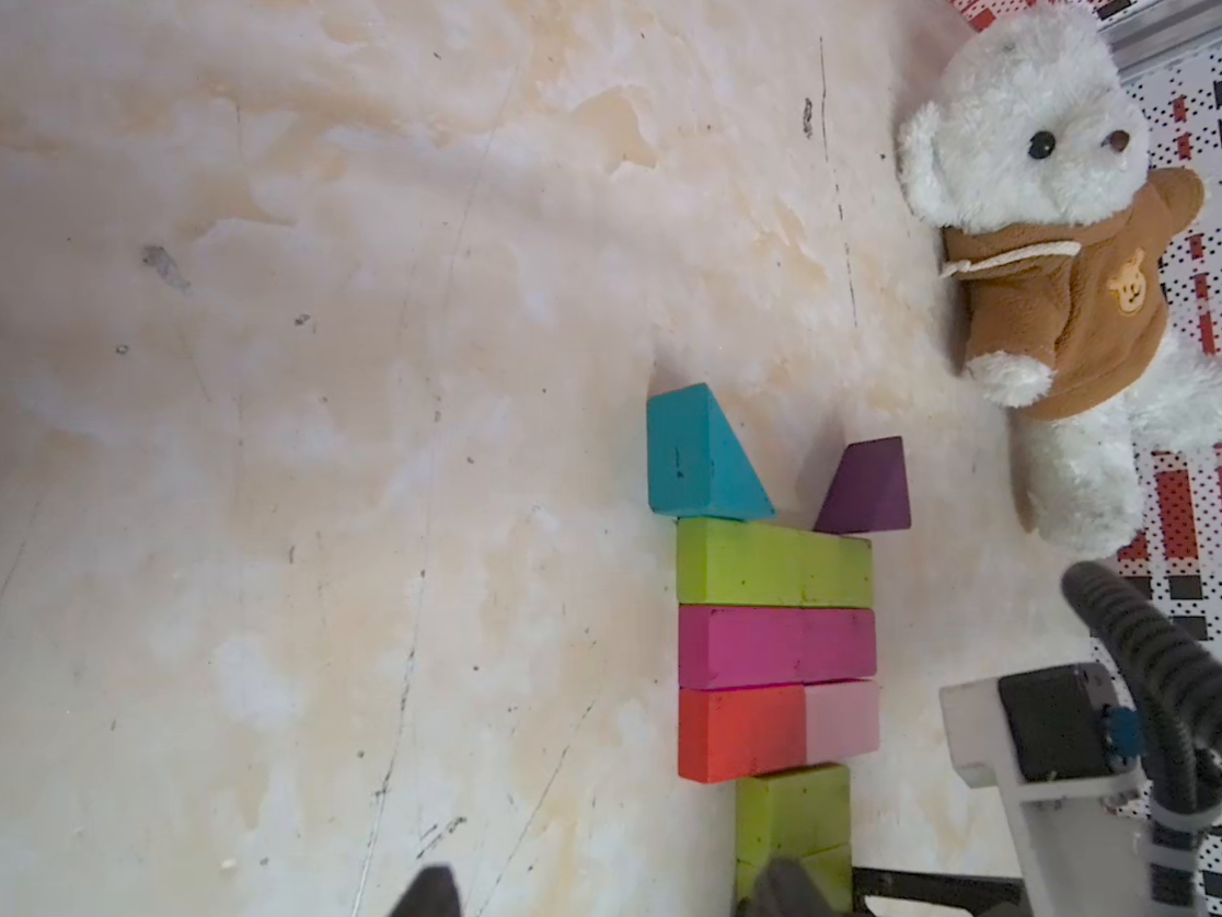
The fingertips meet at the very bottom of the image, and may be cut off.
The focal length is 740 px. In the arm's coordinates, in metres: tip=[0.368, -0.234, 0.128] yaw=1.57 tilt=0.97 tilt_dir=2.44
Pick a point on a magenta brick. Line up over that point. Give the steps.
Magenta brick: pixel (742, 645)
Spot straight below the gripper: (279, 788)
Gap right in the image: about 0.161 m
Gap up in the image: about 0.032 m
Image right, in the arm's axes = (cos(yaw), sin(yaw)) = (cos(1.57), sin(1.57)) = (0.001, 1.000)
Image up, in the arm's axes = (-sin(yaw), cos(yaw)) = (-1.000, 0.001)
Move = gap right * image right + gap up * image up = 0.161 * (0.001, 1.000) + 0.032 * (-1.000, 0.001) = (-0.032, 0.161) m
Goal = tip + move = (0.368, -0.234) + (-0.032, 0.161) = (0.336, -0.073) m
Length of the move = sqrt((-0.032)^2 + 0.161^2) = 0.164 m
Lined up to begin with (within 0.02 m)? 0.164 >= 0.02, so no
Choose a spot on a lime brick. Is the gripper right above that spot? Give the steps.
Lime brick: pixel (750, 563)
Spot straight below the gripper: (279, 788)
Gap right in the image: about 0.164 m
Gap up in the image: about 0.061 m
Image right, in the arm's axes = (cos(yaw), sin(yaw)) = (cos(1.57), sin(1.57)) = (0.001, 1.000)
Image up, in the arm's axes = (-sin(yaw), cos(yaw)) = (-1.000, 0.001)
Move = gap right * image right + gap up * image up = 0.164 * (0.001, 1.000) + 0.061 * (-1.000, 0.001) = (-0.061, 0.164) m
Goal = tip + move = (0.368, -0.234) + (-0.061, 0.164) = (0.307, -0.070) m
Length of the move = sqrt((-0.061)^2 + 0.164^2) = 0.175 m
Lined up (within 0.02 m)? 0.175 >= 0.02, so no
